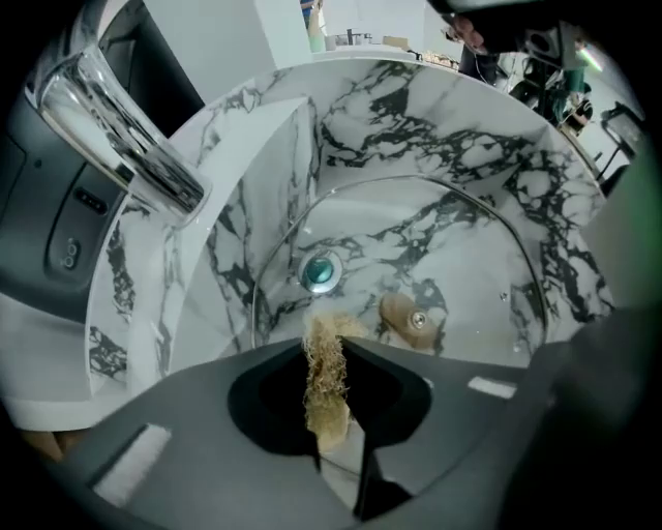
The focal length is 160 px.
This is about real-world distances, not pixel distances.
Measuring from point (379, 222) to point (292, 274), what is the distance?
14.1 centimetres

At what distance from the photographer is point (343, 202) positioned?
0.23m

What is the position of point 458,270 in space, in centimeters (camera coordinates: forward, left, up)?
(16.6, -16.9, -1.1)

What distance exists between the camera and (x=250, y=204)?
115mm

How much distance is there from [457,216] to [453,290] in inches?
4.49

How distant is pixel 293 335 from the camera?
0.595ft

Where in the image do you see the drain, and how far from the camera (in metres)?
(319,271), 0.202 metres

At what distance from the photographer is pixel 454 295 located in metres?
0.16

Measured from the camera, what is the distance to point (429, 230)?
0.19 meters

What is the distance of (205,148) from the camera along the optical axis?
0.12m

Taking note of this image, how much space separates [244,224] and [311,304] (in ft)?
0.40

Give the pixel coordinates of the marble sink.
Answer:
(455, 135)

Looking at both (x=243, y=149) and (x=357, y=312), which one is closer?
(x=243, y=149)

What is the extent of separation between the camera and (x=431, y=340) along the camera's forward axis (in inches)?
5.57

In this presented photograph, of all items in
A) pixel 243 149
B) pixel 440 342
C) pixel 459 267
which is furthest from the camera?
pixel 459 267

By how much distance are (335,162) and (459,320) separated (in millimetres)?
307

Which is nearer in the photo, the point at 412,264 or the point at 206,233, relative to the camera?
the point at 206,233

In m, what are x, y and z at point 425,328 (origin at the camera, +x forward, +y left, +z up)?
(0.131, -0.096, -0.065)

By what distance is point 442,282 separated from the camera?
167mm
